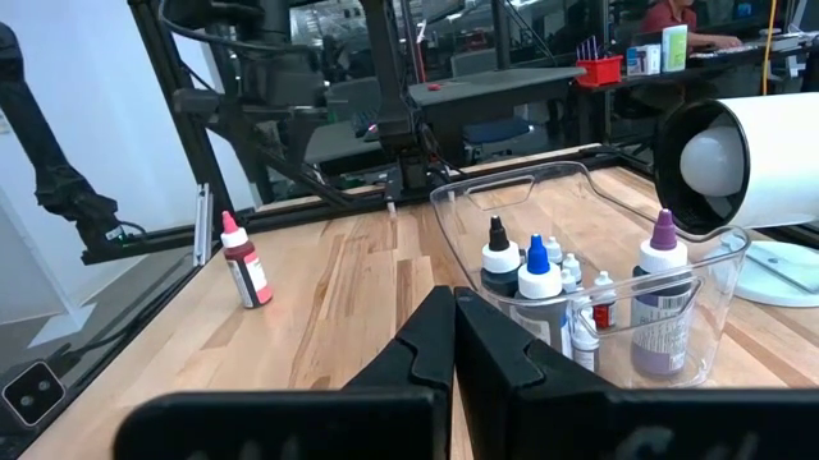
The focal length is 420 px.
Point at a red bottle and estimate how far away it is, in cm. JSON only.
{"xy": [239, 249], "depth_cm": 47.6}
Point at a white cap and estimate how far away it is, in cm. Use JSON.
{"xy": [539, 286], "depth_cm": 26.6}
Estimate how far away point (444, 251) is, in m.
0.552
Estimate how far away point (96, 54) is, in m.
2.654
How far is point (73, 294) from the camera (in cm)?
253.5
